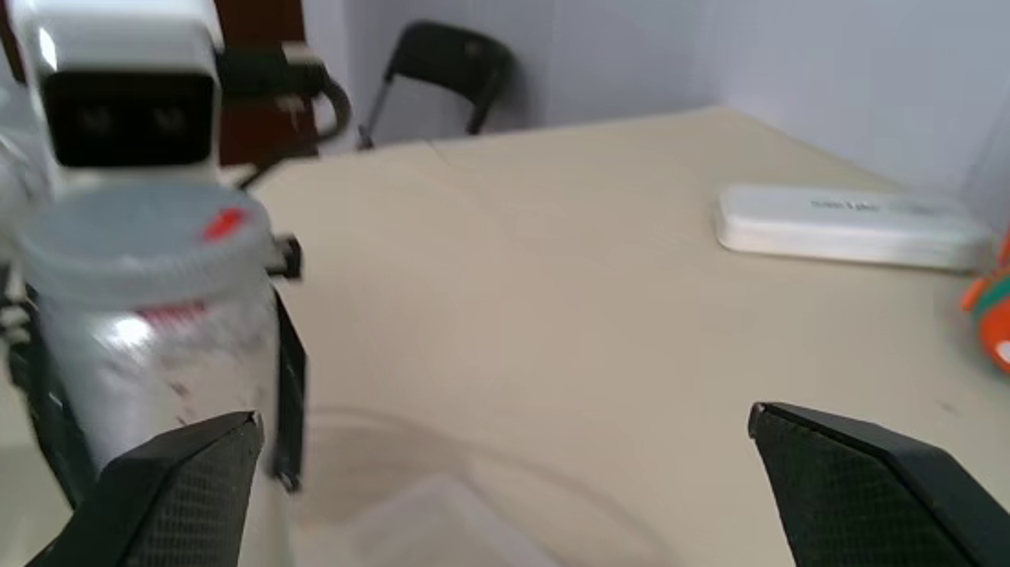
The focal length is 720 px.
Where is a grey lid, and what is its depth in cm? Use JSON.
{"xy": [145, 242], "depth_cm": 14.3}
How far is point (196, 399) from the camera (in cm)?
15.3
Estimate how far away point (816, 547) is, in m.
0.086
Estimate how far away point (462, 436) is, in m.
0.398
